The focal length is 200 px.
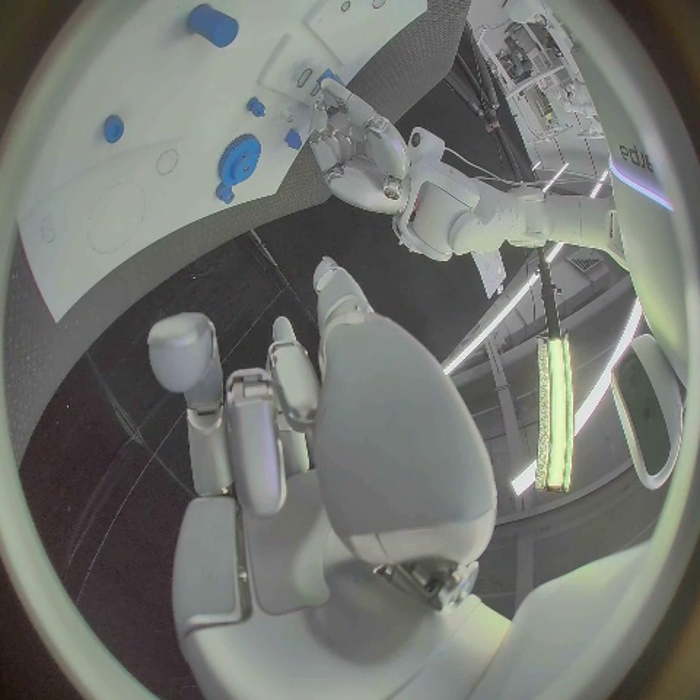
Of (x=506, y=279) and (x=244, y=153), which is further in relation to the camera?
(x=506, y=279)

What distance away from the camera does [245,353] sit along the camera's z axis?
79.2cm

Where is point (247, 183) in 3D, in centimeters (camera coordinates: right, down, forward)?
(-15.3, -21.4, 24.9)

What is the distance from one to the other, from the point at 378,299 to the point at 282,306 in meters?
0.54

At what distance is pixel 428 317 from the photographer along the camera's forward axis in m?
1.12

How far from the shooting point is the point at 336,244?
0.98 metres

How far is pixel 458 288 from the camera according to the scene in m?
1.03

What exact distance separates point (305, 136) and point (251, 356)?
722 mm

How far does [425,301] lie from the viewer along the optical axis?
42.65 inches

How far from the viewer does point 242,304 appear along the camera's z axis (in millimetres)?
841

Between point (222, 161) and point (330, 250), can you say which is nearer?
point (222, 161)

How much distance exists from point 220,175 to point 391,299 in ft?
3.32

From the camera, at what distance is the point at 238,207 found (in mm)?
287

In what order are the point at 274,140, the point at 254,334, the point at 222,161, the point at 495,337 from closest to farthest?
1. the point at 222,161
2. the point at 274,140
3. the point at 254,334
4. the point at 495,337

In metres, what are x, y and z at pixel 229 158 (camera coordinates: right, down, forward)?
(-0.133, -0.180, 0.166)

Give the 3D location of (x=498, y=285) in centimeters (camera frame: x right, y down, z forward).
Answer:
(100.5, -33.5, 101.5)

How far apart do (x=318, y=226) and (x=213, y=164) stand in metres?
0.85

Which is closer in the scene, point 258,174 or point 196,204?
point 196,204

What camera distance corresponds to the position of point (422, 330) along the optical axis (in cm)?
115.9

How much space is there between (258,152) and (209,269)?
2.385 feet

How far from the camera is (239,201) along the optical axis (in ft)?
0.90

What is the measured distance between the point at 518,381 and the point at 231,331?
3.26m

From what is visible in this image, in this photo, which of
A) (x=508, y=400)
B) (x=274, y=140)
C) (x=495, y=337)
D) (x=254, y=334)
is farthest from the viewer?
(x=495, y=337)
